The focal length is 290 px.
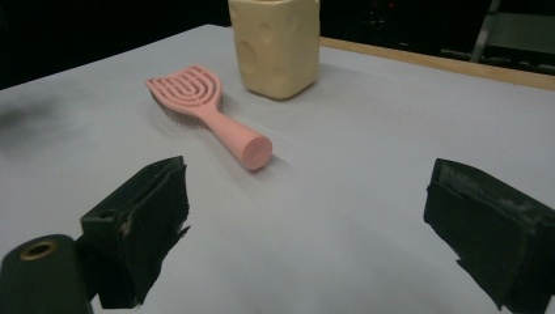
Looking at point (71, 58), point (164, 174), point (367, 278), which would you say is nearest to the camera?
point (164, 174)

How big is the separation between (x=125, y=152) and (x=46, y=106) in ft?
0.67

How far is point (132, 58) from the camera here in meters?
0.53

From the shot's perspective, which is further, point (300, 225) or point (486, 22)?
point (486, 22)

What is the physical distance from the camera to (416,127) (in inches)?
11.20

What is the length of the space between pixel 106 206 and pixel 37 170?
0.969 feet

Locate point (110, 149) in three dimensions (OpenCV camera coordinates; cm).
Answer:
(-17.5, -0.7, 29.8)

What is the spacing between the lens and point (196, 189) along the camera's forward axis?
0.797ft

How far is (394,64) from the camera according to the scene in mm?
406

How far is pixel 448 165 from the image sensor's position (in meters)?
0.08

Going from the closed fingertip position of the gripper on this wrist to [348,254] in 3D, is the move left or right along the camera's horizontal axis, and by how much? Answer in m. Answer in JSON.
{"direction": "right", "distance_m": 0.038}

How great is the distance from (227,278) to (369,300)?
8.6 centimetres

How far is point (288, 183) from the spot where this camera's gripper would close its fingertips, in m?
0.13

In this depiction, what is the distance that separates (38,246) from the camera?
59 millimetres

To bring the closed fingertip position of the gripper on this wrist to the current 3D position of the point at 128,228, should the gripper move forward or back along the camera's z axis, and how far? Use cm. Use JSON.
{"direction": "back", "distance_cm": 5.1}

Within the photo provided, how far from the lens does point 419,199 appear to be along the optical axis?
0.701 feet

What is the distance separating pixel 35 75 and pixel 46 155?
3.013 ft

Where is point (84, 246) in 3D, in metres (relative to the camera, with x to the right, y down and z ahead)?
(-0.042, 0.020, 0.062)

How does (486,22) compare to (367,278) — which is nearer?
(367,278)

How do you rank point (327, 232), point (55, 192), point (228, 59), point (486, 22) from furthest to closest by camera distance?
point (486, 22) > point (228, 59) > point (55, 192) > point (327, 232)

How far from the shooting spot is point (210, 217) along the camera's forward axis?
0.22 metres

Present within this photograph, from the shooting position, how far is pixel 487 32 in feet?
4.46

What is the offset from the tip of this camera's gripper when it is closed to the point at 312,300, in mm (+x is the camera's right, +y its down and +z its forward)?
(12, 77, 52)

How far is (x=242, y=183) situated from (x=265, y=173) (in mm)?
22

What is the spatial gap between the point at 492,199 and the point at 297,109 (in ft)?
0.90

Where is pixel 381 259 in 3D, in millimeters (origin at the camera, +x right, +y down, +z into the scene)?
(66, 65, 179)

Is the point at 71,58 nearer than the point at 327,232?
No
